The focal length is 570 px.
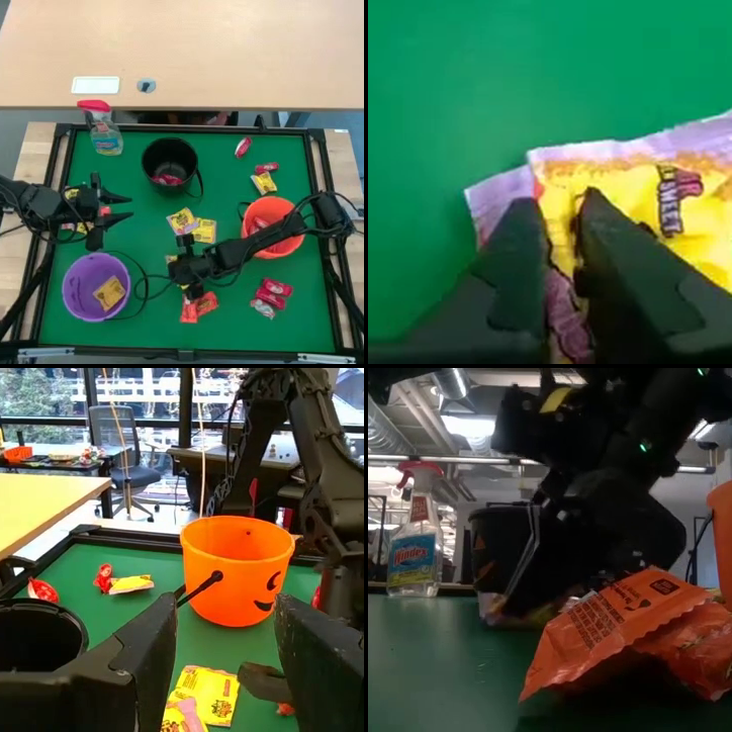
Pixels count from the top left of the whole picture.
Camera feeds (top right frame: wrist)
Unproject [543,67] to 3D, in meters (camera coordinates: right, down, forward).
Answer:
(-0.002, -0.026, 0.126)

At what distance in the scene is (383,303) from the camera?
0.108 m

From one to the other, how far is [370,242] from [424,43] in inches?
1.71

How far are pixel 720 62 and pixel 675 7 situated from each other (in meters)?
0.017

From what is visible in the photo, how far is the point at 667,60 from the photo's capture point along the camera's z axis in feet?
0.447

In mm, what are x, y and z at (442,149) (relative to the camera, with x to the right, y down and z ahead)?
(-23, -7, 116)

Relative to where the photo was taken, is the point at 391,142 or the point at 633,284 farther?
the point at 391,142

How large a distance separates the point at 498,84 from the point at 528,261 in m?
0.055

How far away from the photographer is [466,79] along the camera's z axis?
120 mm

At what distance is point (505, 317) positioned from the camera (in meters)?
0.064

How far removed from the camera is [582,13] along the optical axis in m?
0.131

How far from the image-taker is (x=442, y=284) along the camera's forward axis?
11.2cm

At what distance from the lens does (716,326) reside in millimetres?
64

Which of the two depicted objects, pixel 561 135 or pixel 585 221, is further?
pixel 561 135

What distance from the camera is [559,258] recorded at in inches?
3.96

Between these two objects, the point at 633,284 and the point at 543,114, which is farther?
the point at 543,114

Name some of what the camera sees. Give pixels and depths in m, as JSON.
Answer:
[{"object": "yellow candy packet", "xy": [652, 201], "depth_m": 0.118}]

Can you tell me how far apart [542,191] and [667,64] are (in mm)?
49
